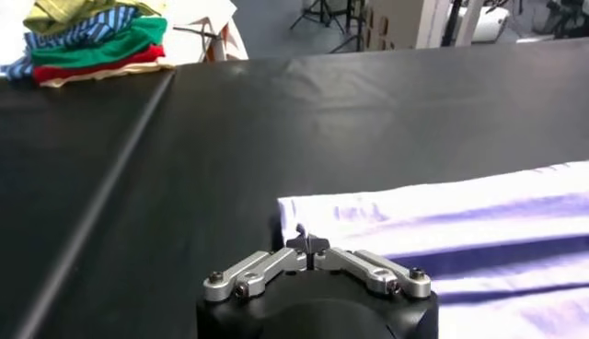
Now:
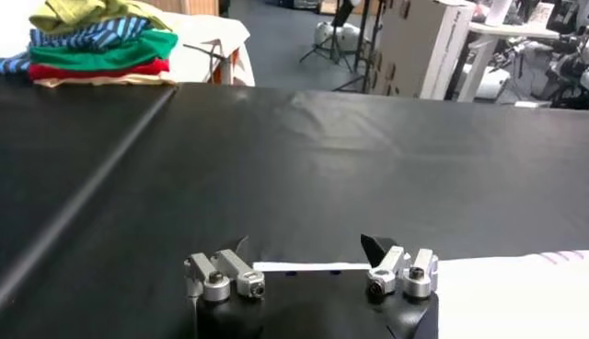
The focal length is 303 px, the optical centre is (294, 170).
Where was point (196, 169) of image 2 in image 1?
[208, 144]
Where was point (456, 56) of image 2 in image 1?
[451, 1]
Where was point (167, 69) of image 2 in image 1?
[162, 54]
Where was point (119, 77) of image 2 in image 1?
[118, 69]
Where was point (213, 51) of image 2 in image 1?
[203, 30]
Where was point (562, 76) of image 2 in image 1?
[564, 6]
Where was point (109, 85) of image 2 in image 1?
[111, 77]
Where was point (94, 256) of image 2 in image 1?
[133, 229]
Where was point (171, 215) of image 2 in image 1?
[193, 187]
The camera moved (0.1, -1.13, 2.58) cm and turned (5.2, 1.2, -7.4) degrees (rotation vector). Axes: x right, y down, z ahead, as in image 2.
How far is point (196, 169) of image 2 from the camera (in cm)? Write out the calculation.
In image 1: (208, 144)
Lens distortion: small
With the camera's turn undone = (208, 144) rotated by (-5.2, -1.2, 7.4) degrees = (204, 160)
Disparity in y = 160 - 169 = -9 px, too small to triangulate
Depth by eye: about 36.1 cm
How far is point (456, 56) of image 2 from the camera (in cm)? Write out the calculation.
In image 1: (451, 1)
Lens distortion: small
With the camera's turn undone = (451, 1) rotated by (-5.2, -1.2, 7.4) degrees = (454, 57)
Disparity in x = 454 - 456 = -2 px, too small to triangulate
Depth by eye: about 119.7 cm
